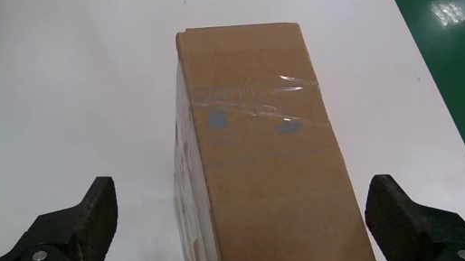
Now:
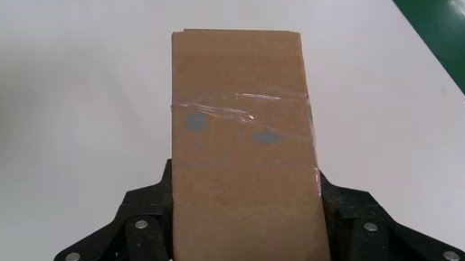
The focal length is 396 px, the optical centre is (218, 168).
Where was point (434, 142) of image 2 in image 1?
[399, 134]
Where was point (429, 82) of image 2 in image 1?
[404, 75]
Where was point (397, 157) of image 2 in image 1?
[362, 144]
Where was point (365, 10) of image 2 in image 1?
out of view
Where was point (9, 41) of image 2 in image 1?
out of view
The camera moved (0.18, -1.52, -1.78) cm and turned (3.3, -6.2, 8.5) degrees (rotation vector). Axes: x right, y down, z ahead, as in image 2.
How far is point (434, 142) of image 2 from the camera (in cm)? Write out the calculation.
Match in image 1: (399, 134)
Lens distortion: small
With the camera's turn undone = (399, 134) rotated by (-3.3, 6.2, -8.5) degrees = (447, 125)
Shift in y = 125 - 142 = -17 px
Pixels from centre = 125 - 168 = -43 px
Depth = (focal length · move down - pixels from centre · move ahead) / shift = (396 · (-1.52) - (-43) · (-1.78)) / (-17) = (-601.92 - 76.54) / (-17) = -678.46 / (-17) = 39.9 cm
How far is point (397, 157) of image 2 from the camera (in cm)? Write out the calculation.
Match in image 1: (362, 144)
Lens distortion: small
With the camera's turn undone = (362, 144) rotated by (-3.3, 6.2, -8.5) degrees = (408, 141)
Shift in y = 141 - 157 = -16 px
Pixels from centre = 141 - 168 = -27 px
Depth = (focal length · move down - pixels from centre · move ahead) / shift = (396 · (-1.52) - (-27) · (-1.78)) / (-16) = (-601.92 - 48.06) / (-16) = -649.98 / (-16) = 40.6 cm
